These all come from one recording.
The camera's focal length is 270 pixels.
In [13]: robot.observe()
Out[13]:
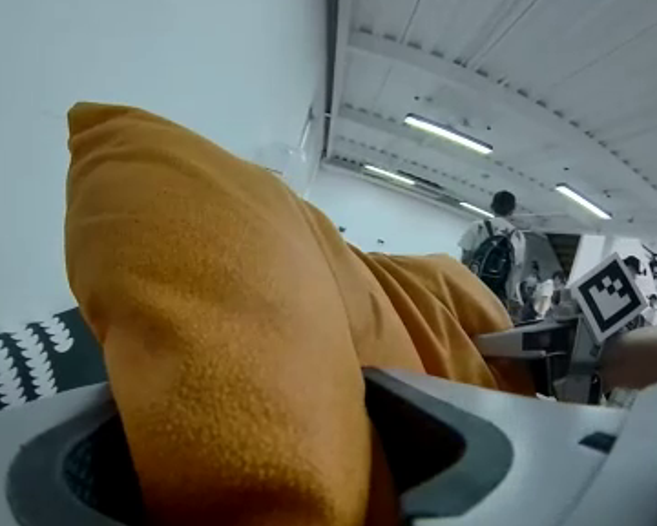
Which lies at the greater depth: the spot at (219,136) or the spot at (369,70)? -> spot at (369,70)
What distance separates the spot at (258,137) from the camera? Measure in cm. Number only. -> 131
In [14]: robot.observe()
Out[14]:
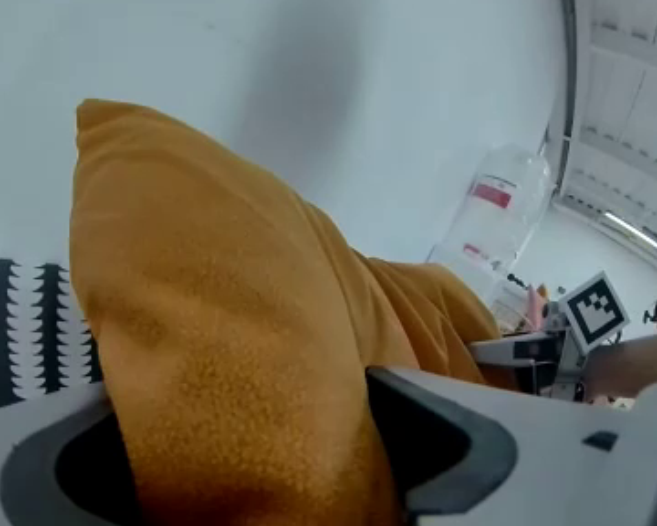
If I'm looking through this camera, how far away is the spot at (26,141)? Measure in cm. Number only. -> 17
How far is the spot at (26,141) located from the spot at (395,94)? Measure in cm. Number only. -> 65
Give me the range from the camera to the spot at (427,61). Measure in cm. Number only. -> 56
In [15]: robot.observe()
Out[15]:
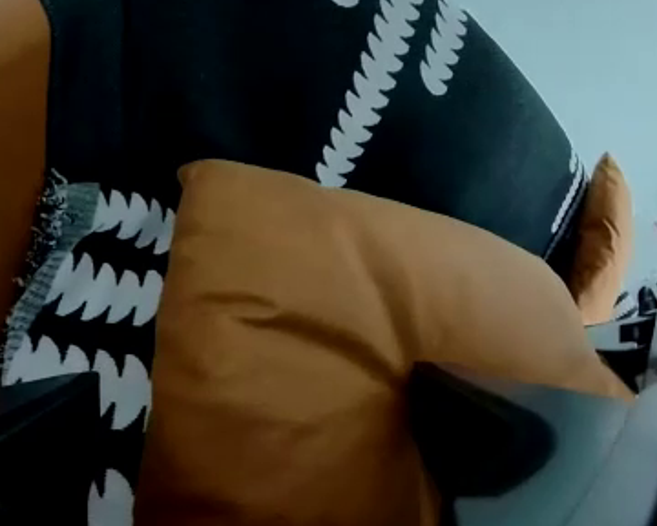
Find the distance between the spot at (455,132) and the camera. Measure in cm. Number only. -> 30
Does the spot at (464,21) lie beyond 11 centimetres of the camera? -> yes
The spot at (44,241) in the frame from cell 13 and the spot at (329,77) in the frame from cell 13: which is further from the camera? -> spot at (329,77) in the frame from cell 13
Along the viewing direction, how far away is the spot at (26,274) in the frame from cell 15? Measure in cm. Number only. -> 11
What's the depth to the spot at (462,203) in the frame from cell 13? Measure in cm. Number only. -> 497
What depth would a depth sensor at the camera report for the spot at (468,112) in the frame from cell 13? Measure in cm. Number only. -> 303
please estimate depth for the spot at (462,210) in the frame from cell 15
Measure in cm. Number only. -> 39
